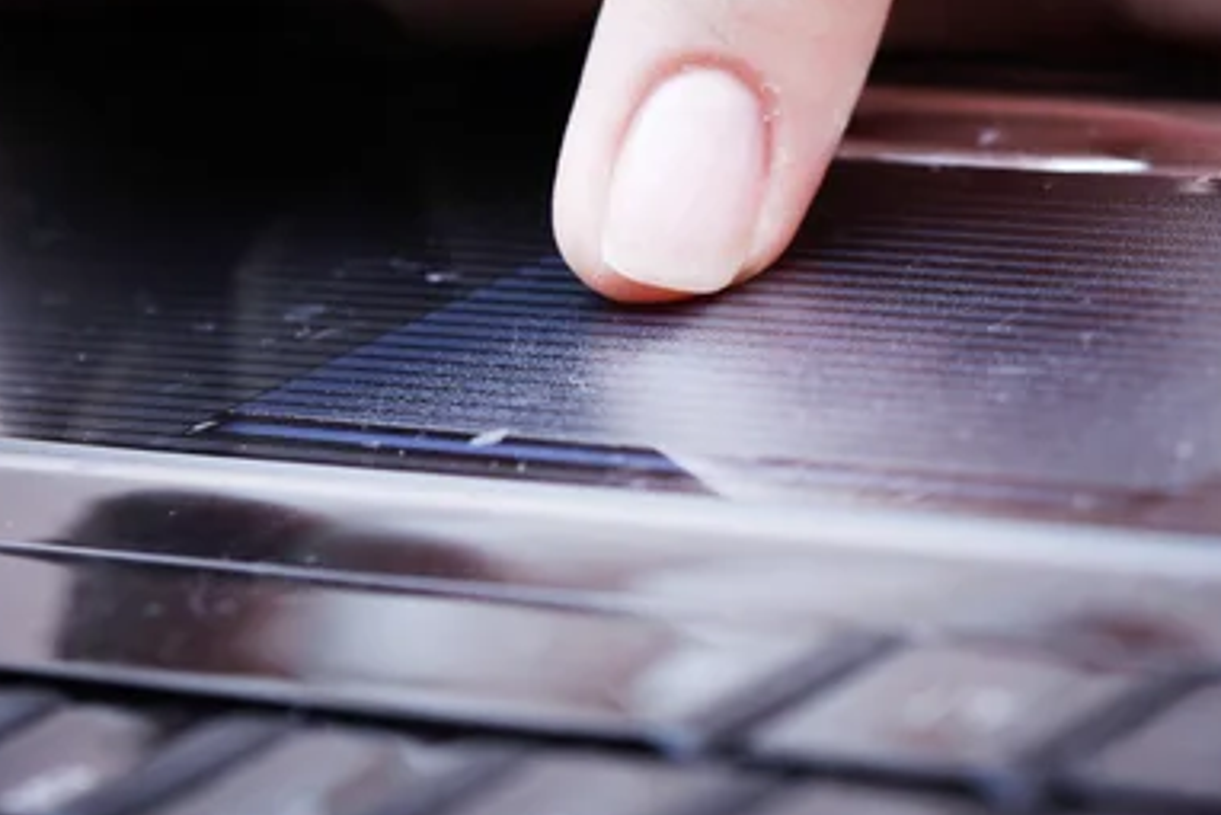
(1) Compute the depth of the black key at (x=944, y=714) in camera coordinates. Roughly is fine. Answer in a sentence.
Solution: Its depth is about 15 centimetres.
